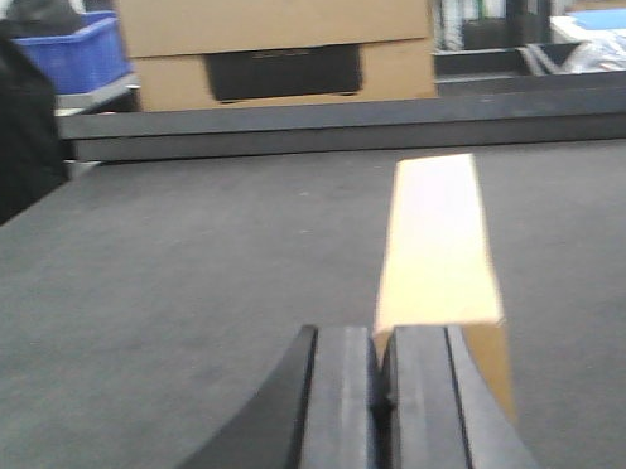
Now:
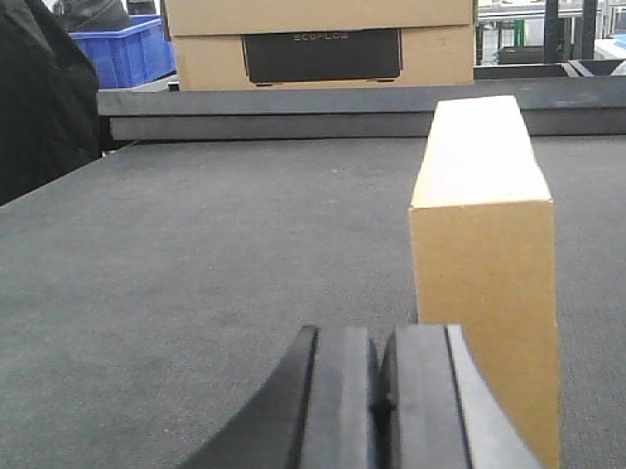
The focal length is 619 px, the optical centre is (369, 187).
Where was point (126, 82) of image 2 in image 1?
[84, 84]
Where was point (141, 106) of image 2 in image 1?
[106, 128]
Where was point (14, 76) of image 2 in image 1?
out of view
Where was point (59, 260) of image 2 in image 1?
[39, 311]
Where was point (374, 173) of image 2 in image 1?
[342, 195]
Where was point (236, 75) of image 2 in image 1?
[199, 93]
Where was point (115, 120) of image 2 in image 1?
[79, 142]
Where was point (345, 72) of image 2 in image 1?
[308, 87]
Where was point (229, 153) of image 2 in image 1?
[197, 173]
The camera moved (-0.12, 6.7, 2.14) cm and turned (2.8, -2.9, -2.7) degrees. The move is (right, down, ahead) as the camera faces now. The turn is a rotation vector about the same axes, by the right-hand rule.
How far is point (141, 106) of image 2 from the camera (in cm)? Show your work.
Same point in image 1: (106, 128)
Lens distortion: small
Without the rotation = (106, 128) rotated by (-2.8, 2.9, 2.7) degrees = (145, 148)
Shift in y = 148 - 106 = 42 px
Pixels from centre = 148 - 187 = -39 px
Depth = (focal length · move down - pixels from centre · move ahead) / shift = (619 · 6.7 - (-39) · 2.14) / 42 = (4147.3 - (-83.46)) / 42 = 4230.76 / 42 = 100.7 cm
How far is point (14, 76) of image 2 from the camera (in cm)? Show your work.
Same point in image 1: out of view, so can't triangulate
Depth by eye ≈ 108.7 cm
